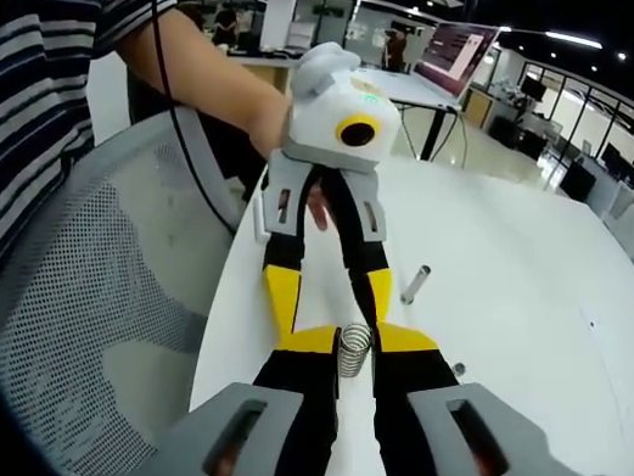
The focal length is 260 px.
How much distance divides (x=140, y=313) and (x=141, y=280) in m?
0.032

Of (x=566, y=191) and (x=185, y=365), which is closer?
(x=185, y=365)

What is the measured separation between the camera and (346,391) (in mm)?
204

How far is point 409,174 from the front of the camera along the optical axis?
52.3cm

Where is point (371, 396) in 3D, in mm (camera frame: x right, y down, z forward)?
(45, 147, 201)

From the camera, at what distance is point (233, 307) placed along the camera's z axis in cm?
25.8

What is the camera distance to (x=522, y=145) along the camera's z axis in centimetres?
349.9

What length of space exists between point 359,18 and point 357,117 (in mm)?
6074

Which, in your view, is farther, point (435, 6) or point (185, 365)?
point (435, 6)

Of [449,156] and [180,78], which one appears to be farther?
[449,156]

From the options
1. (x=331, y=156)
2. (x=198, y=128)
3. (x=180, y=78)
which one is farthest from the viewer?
(x=198, y=128)

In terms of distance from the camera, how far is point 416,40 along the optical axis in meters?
4.005

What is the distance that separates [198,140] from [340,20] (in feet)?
19.576

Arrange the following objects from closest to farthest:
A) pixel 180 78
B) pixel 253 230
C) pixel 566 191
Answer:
pixel 180 78, pixel 253 230, pixel 566 191

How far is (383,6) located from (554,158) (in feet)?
16.154

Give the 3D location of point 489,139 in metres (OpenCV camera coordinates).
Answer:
(3.226, -1.820, 3.802)

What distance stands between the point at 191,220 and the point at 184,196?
2.9 cm

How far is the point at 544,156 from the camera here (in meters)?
3.513

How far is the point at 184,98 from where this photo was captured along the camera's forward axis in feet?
0.744

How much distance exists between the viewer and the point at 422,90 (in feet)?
1.888

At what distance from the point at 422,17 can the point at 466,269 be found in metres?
6.212

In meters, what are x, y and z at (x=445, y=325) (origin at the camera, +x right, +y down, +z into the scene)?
(0.146, 0.105, 0.261)

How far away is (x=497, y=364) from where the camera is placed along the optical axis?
8.60 inches
